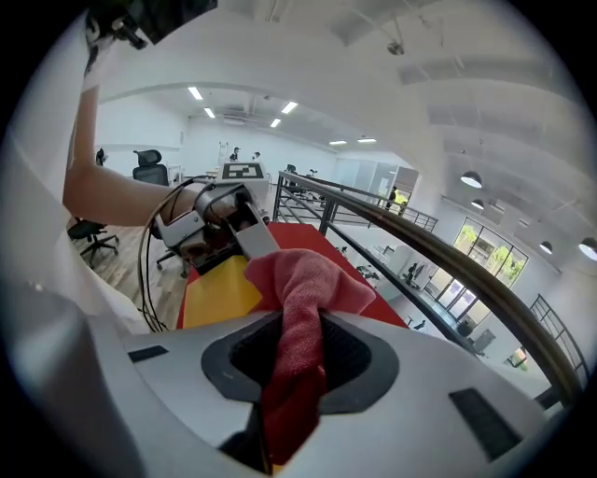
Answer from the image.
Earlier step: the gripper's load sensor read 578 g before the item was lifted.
> What depth would a depth sensor at the camera report for point 274,272 (centimetres)?
12.0 centimeters.
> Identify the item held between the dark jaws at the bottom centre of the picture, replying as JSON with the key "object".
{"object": "red cloth"}
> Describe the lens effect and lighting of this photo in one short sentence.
The brightly lit view is strongly curved by a fisheye lens, with black corners.
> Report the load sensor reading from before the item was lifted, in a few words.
578 g
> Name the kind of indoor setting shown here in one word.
Office
